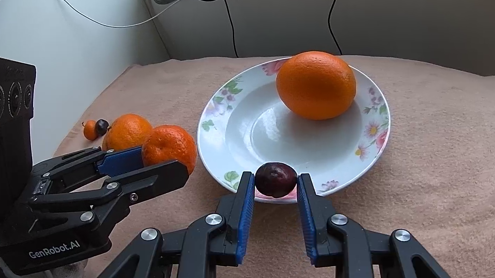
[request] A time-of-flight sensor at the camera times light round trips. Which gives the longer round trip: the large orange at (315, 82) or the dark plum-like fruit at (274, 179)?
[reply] the large orange
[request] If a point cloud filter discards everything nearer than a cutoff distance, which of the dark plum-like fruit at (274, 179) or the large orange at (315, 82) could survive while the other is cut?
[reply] the large orange
